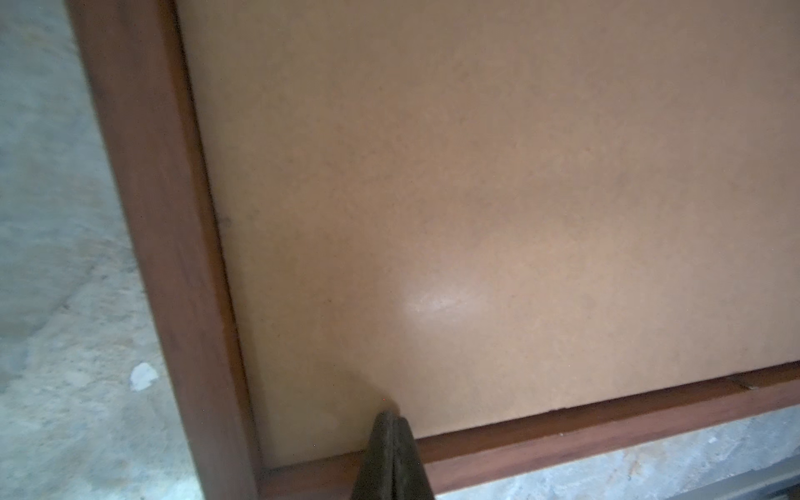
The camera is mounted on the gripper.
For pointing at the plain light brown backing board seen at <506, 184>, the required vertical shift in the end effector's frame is up.
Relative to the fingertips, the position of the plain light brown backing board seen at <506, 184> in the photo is higher.
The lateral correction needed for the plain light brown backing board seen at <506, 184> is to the right.
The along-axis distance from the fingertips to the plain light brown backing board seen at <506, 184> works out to 0.022 meters.
